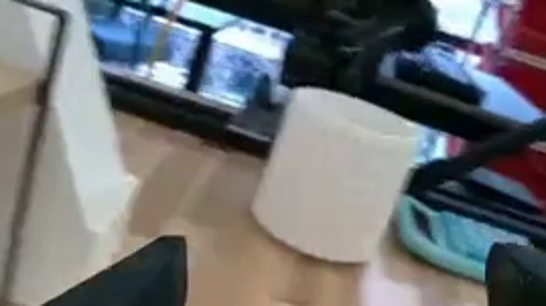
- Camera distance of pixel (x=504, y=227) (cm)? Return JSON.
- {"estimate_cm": 72.3}
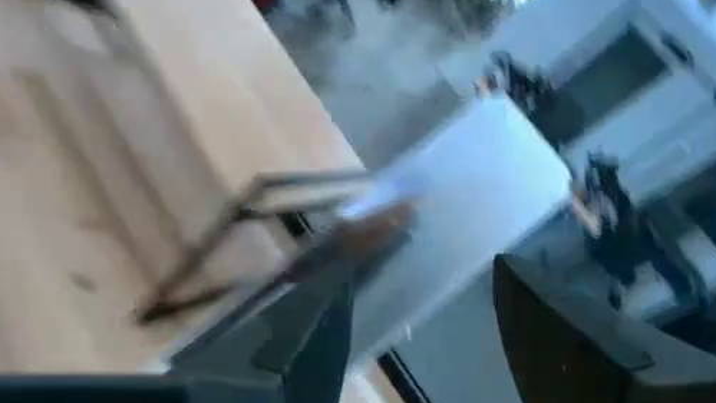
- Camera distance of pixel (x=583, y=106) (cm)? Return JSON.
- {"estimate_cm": 350.8}
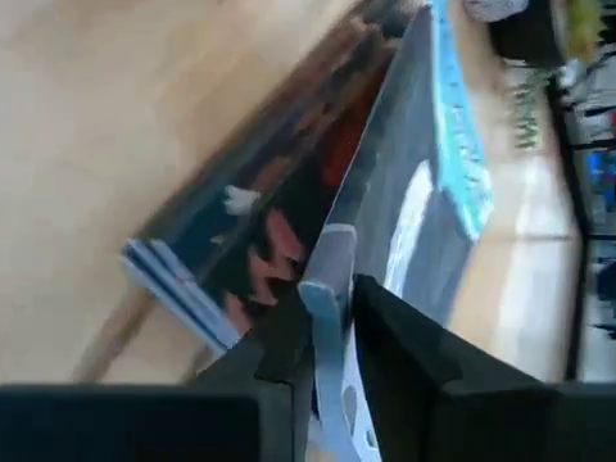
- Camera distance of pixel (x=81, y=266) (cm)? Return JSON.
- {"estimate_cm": 12.2}
